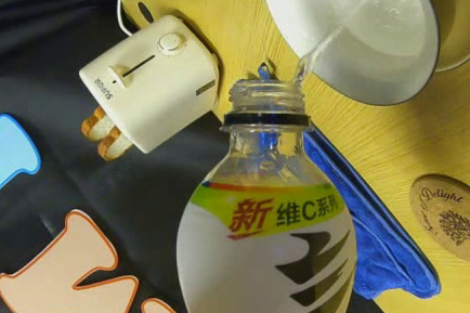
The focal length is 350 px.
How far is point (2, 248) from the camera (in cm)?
60.4
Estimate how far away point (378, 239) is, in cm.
37.7
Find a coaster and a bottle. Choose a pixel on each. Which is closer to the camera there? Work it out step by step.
Coaster: pixel (458, 220), depth ≈ 24.2 cm
Bottle: pixel (268, 286), depth ≈ 8.9 cm
Compare the depths: 8.9 < 24.2
Closer to the camera: bottle
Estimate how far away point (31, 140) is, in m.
0.63
